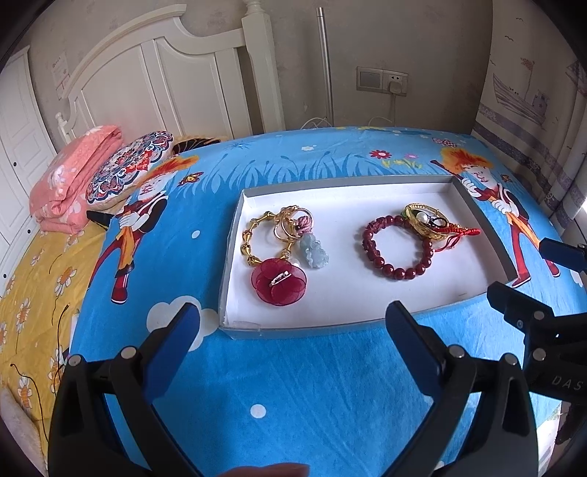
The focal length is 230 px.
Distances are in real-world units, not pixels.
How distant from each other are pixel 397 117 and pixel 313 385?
815 mm

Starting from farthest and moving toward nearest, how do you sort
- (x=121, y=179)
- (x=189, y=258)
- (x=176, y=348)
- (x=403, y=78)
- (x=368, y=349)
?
1. (x=403, y=78)
2. (x=121, y=179)
3. (x=189, y=258)
4. (x=368, y=349)
5. (x=176, y=348)

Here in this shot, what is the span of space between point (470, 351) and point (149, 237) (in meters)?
0.40

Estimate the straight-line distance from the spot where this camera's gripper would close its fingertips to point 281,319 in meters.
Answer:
0.07

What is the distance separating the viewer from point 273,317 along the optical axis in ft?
0.62

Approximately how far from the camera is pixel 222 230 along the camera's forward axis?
0.27 m

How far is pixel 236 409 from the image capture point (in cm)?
14.0

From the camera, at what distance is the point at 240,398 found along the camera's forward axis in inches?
5.76

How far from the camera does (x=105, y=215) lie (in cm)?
51.1

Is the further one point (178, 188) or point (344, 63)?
point (344, 63)

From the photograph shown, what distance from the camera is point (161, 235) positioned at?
275mm

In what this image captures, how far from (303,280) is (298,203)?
0.11 metres

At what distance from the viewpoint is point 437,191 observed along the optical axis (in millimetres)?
262

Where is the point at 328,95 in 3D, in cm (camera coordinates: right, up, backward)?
(10.8, 44.3, -57.7)

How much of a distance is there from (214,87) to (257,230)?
0.69 meters

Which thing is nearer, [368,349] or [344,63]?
[368,349]

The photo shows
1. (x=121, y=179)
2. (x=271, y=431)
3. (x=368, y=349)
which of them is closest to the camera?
(x=271, y=431)

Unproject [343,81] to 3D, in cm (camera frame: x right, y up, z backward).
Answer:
(16.6, 52.5, -59.3)

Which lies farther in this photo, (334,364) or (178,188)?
(178,188)

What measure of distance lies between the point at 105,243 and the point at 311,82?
2.403 ft

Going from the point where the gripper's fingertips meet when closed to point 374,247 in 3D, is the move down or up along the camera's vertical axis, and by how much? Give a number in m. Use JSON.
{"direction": "up", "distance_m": 0.029}

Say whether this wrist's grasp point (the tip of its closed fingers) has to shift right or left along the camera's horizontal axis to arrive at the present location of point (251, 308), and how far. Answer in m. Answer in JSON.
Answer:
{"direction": "left", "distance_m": 0.037}

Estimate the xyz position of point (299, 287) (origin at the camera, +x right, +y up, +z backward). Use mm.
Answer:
(6, -38, -185)

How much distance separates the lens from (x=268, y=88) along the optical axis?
1.979 feet

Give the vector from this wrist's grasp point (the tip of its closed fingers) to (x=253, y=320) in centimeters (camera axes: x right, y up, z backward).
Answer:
(-3.4, -3.4, -5.8)

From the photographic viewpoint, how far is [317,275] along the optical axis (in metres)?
0.21

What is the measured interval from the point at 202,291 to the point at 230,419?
12.8 cm
